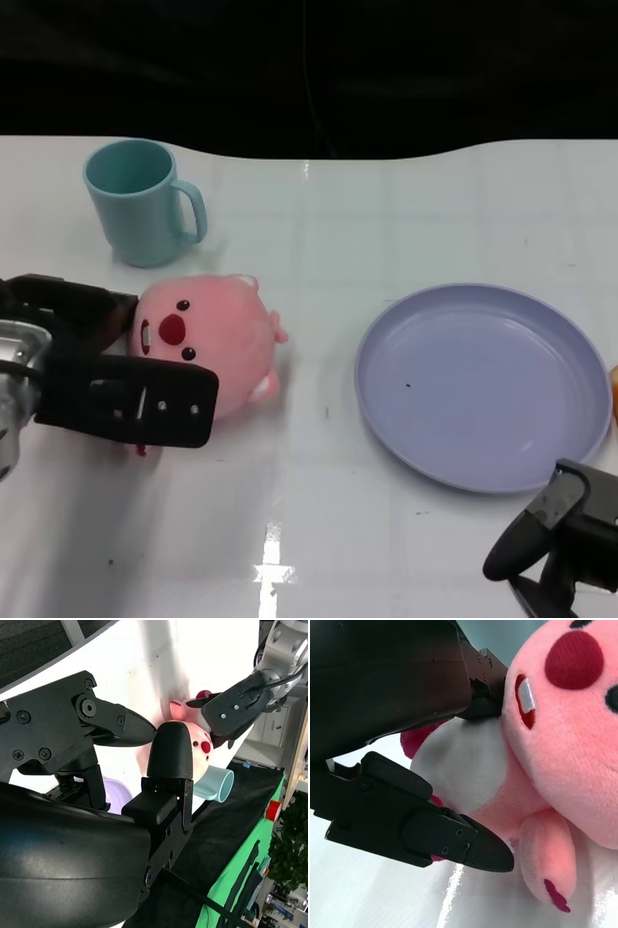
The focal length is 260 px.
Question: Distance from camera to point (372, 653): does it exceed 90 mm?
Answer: No

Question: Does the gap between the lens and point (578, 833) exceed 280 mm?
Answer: No

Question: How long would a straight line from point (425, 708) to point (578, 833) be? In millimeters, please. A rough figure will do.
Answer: 116 mm

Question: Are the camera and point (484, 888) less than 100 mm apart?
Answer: No

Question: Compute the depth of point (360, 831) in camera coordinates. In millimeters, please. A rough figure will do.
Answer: 84 mm

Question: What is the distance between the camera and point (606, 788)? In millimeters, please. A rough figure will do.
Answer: 80 mm

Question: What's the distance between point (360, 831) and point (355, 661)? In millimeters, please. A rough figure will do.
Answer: 51 mm

